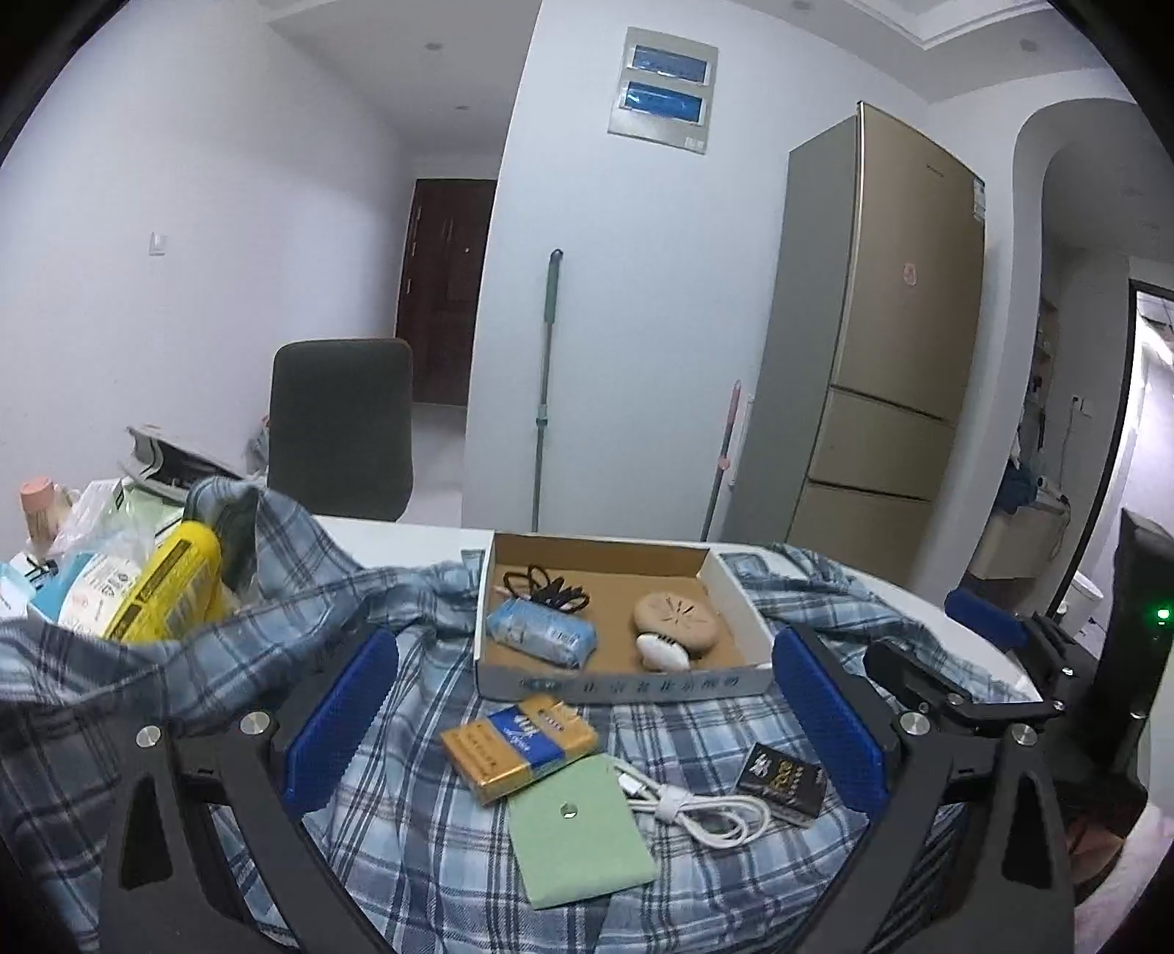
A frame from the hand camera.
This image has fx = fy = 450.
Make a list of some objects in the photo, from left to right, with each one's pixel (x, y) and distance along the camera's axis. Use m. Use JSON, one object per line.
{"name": "gray chair", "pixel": [340, 410], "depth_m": 0.934}
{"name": "yellow tissue pack", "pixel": [502, 753], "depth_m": 0.236}
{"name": "black cable", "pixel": [536, 585], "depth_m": 0.435}
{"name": "blue tissue pack", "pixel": [564, 640], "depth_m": 0.337}
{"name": "green notebook", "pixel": [574, 834], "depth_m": 0.200}
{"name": "cardboard box", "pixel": [615, 574], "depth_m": 0.482}
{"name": "white computer mouse", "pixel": [658, 653], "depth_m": 0.337}
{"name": "round brown case", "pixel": [680, 618], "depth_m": 0.396}
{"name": "white charging cable", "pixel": [748, 818], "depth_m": 0.213}
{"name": "black small box", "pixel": [794, 790], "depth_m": 0.224}
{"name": "gold refrigerator", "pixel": [860, 392], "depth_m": 0.973}

